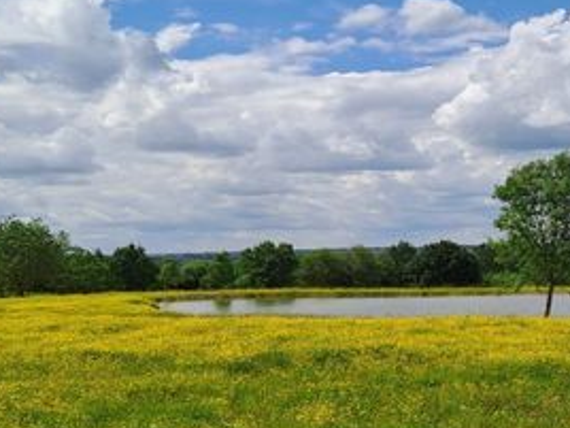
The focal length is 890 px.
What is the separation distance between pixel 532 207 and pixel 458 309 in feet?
34.6

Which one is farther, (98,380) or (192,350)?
(192,350)

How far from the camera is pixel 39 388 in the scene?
21.5 metres

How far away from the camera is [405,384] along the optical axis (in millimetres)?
20760

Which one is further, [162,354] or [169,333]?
[169,333]

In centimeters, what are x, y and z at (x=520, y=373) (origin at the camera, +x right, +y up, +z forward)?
(599, -407, 2191)

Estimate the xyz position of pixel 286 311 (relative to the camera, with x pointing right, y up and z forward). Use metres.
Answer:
(0.22, -7.65, 69.13)

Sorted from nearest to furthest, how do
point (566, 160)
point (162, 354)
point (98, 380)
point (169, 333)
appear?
point (98, 380) < point (162, 354) < point (169, 333) < point (566, 160)

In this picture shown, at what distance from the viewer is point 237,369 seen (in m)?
24.8

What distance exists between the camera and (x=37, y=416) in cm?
1763

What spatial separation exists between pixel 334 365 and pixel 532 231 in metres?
41.6

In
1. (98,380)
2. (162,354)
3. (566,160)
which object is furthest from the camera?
(566,160)

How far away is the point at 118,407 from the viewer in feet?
60.6

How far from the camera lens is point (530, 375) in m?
21.6

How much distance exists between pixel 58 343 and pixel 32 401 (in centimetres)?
1444

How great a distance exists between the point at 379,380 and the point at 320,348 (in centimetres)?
693

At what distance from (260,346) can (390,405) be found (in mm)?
12594

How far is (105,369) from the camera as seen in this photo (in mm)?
25538

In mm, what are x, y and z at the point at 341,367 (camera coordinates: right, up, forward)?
(1594, -4257, 24429)

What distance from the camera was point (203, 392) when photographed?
20423mm

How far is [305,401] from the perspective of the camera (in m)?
18.8

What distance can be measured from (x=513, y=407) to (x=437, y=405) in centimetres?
153

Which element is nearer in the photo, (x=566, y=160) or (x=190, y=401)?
(x=190, y=401)
